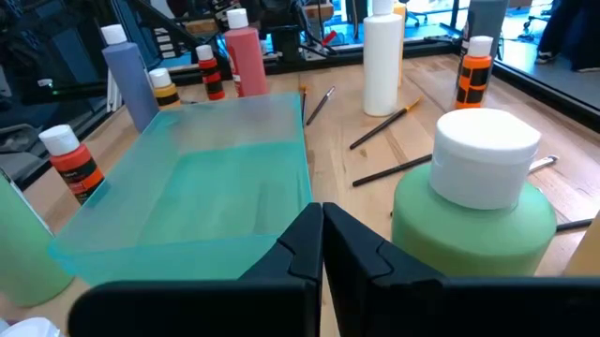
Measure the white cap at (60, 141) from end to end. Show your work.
True size ~ 2.9 cm
Edge pixels: (53, 127), (66, 153)
Size in pixels = sqrt((66 - 53)**2 + (153 - 127)**2) = 29 px
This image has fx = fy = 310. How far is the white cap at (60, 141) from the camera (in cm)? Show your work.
Distance from the camera = focal length * true size / size in pixels = 310 * 2.9 / 29 = 31.0 cm
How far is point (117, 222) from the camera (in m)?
0.273
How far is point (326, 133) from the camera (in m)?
0.435
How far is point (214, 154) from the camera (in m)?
0.421
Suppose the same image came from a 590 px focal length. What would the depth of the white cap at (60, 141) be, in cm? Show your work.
Distance from the camera = focal length * true size / size in pixels = 590 * 2.9 / 29 = 59.0 cm
